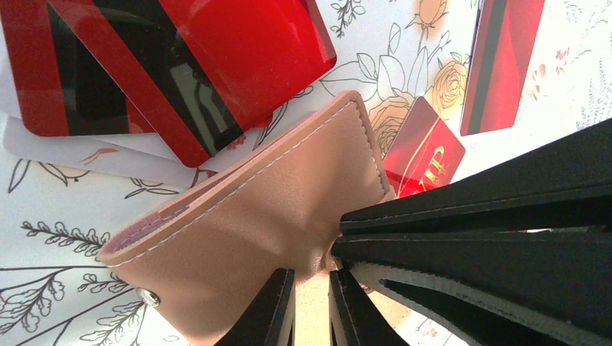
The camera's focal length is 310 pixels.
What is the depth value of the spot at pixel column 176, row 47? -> about 2.8 inches
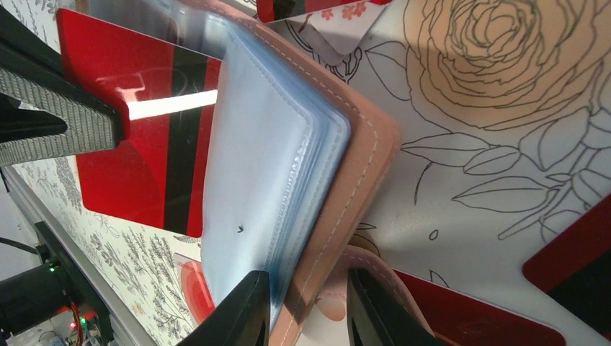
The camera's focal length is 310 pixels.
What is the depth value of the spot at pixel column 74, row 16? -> about 3.8 inches
